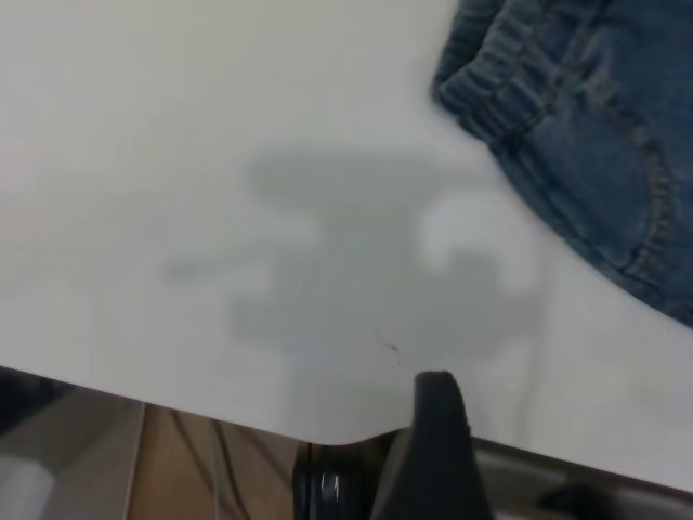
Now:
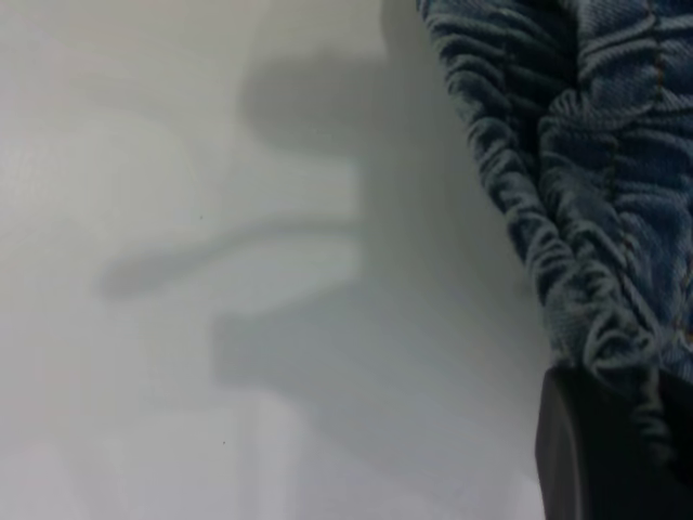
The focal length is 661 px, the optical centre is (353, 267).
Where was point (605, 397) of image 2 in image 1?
on the gripper
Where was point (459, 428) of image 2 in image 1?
[497, 177]
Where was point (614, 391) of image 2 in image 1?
on the gripper
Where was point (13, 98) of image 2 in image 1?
out of view
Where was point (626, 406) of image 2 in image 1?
on the gripper
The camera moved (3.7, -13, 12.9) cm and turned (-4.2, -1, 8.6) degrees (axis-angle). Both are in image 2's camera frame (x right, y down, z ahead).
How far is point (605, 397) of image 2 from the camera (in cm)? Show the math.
Same point in image 1: it moves with the camera, so can't triangulate
Depth by eye ~ 11.4 cm
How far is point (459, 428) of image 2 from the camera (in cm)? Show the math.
Same point in image 1: (497, 177)
Lens distortion: small
Corrected for the turn = (497, 177) rotated by (4.2, 1, -8.6) degrees = (492, 105)
Parallax in y = 105 - 428 = -323 px
Pixels from centre = 105 - 267 = -162 px
Depth = (focal length * move down - pixels from centre * move ahead) / parallax = (661 * (-13) - (-162) * 12.9) / (-323) = (-8593 - (-2089.8)) / (-323) = -6503.2 / (-323) = 20.1 cm
